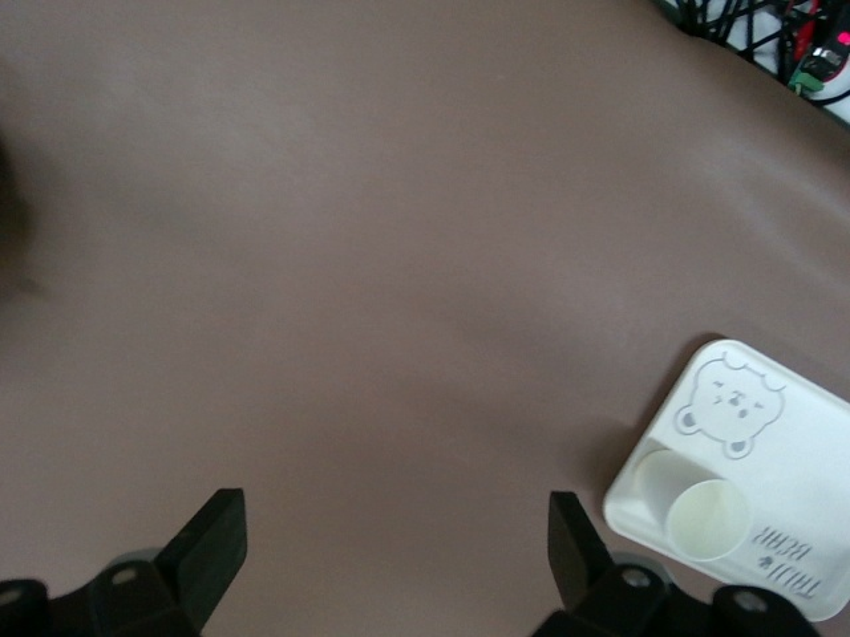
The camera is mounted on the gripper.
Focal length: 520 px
Can you estimate how wide the cup near 704,514 actually is (centimetres)? Just the number.
6
